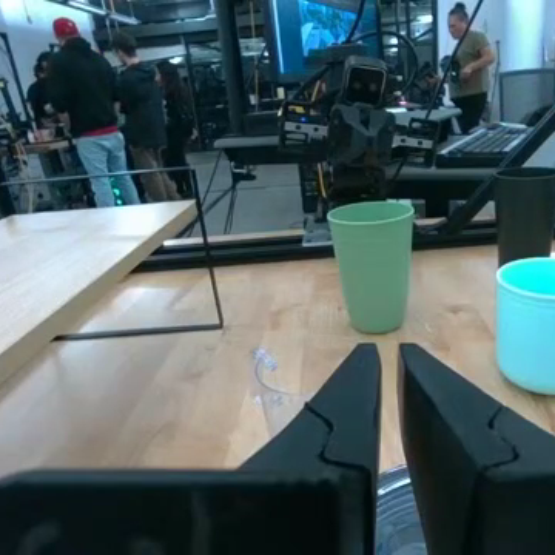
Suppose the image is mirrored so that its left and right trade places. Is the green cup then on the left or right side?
Left.

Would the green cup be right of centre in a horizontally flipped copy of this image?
No.

